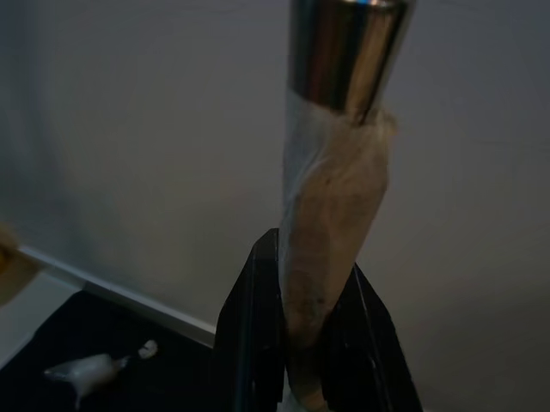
Query: The surface at 278,301: less than 32 millimetres from camera?
Result: no
Query: Which is at a greater distance from the camera, the surface at 62,366 or the surface at 319,254?
Result: the surface at 62,366
Query: How far from the camera would you say the surface at 285,257 is? Roughly is fine.
Result: ~61 millimetres
